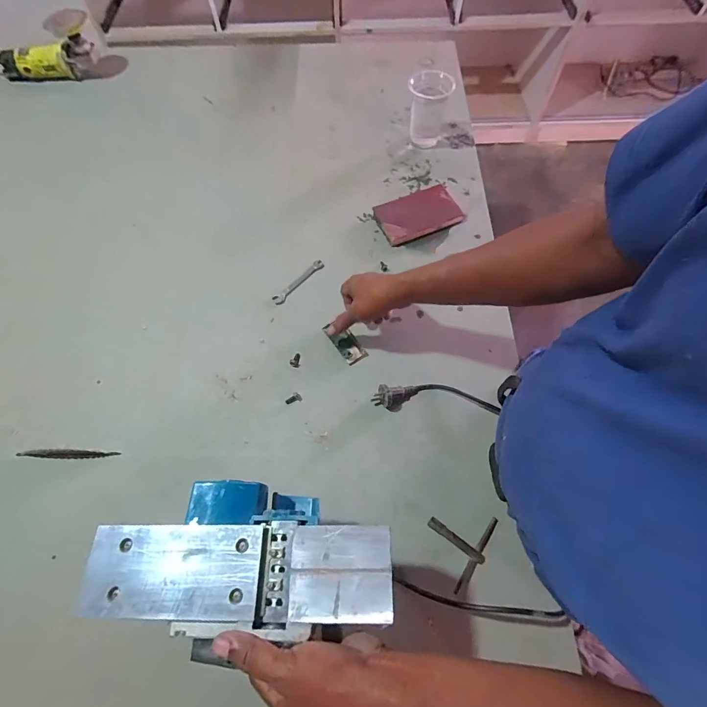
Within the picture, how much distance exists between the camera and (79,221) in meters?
0.730

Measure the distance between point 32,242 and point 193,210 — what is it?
0.974 ft

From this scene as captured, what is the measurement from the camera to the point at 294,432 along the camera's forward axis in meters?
0.568

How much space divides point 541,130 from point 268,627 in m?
2.529

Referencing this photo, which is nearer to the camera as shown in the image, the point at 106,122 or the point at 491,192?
the point at 106,122

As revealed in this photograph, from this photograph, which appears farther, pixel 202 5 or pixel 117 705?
pixel 202 5

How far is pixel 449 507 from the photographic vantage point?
523mm

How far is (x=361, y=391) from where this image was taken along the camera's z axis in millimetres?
591

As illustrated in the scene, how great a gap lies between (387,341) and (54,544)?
21.48 inches

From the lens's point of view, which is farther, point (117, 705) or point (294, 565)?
point (117, 705)

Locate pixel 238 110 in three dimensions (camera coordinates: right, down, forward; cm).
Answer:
(-28.1, -59.2, 92.8)

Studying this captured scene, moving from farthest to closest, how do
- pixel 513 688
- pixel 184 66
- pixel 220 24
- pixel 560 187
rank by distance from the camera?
pixel 560 187 > pixel 220 24 > pixel 184 66 > pixel 513 688

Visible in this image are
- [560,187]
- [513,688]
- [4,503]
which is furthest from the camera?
[560,187]

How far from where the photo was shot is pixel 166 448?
1.846 ft

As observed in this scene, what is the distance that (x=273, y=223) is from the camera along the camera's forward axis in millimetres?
747

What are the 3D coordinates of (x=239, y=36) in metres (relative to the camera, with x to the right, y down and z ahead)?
(-0.511, -1.424, 1.711)

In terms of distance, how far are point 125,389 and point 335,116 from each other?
73.6 cm

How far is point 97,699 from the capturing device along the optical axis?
40.2 centimetres

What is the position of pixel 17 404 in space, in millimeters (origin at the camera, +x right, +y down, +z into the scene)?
(-542, 82, 614)

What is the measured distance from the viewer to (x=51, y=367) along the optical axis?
0.643 m

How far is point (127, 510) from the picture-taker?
20.65 inches

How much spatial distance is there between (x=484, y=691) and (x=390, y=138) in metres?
0.924

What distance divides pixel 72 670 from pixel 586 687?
0.516 metres
